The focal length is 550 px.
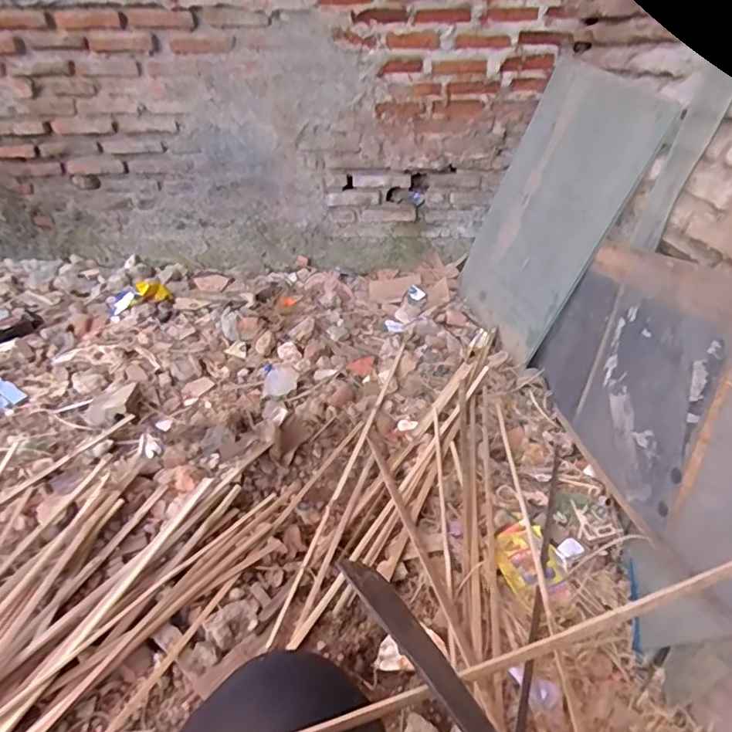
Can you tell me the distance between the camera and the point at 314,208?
203.0 centimetres

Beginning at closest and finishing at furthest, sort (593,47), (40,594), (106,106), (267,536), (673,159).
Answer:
(40,594) → (267,536) → (673,159) → (593,47) → (106,106)

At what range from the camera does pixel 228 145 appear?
1951 millimetres

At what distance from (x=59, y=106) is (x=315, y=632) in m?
1.976

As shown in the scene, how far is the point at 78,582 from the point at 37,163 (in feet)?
5.633

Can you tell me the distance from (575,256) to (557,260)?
0.085m

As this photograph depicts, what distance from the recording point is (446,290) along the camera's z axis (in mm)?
1943

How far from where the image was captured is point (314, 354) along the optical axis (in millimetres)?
1653

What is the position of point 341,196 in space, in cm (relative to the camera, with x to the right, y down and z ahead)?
(-9.0, -62.5, 202.2)

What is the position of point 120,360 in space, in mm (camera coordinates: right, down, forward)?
(-706, -14, 1574)

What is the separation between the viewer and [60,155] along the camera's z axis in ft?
6.614

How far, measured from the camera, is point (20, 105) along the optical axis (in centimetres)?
199.3

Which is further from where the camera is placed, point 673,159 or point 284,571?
point 673,159

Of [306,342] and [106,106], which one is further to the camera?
[106,106]

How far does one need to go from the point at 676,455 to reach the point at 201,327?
1.377 meters

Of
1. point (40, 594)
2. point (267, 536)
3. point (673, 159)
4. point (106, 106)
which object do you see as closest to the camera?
point (40, 594)

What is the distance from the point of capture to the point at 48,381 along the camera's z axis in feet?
4.952

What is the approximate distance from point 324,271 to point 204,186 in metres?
0.541

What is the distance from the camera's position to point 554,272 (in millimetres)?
1484

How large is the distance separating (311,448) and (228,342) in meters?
0.545

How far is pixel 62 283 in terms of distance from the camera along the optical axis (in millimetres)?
2025

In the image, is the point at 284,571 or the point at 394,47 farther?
the point at 394,47

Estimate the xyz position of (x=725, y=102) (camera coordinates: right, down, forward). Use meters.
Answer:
(0.702, -0.515, 1.071)
